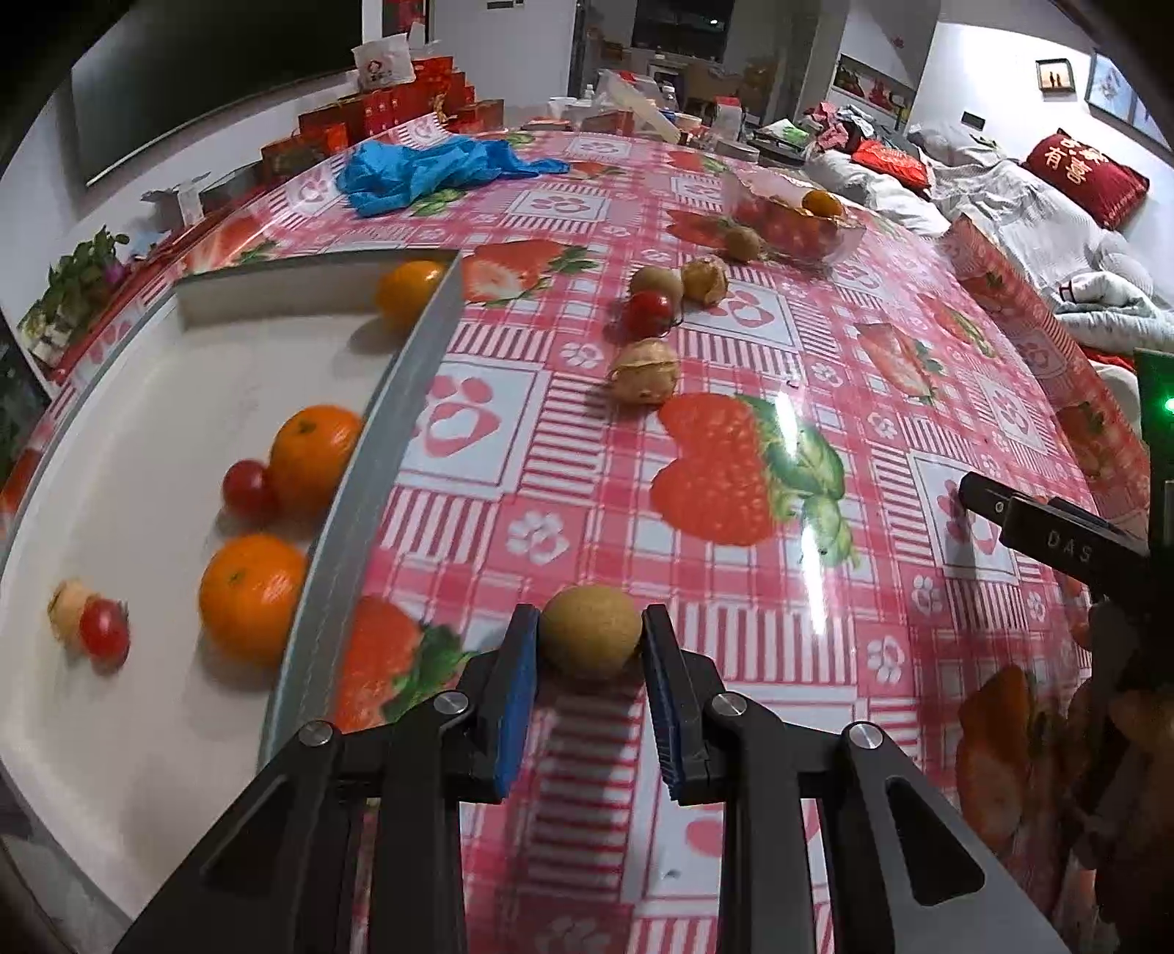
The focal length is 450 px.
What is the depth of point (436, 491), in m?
0.15
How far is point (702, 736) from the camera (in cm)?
7.0
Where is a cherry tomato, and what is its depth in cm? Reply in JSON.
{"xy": [650, 314], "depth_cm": 19.7}
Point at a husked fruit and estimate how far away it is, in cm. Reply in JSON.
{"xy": [644, 371], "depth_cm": 16.9}
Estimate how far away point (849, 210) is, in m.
0.45
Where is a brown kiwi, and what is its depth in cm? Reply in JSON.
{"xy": [591, 641], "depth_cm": 10.4}
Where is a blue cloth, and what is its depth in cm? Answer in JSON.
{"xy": [434, 169], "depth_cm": 29.2}
